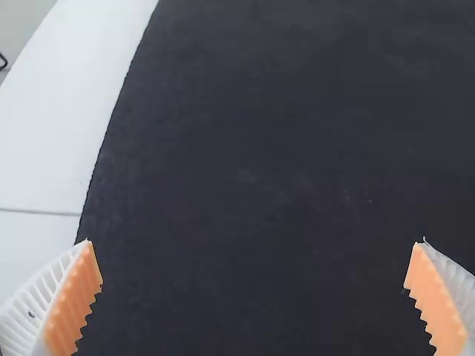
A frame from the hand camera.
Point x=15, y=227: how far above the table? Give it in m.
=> 0.000 metres
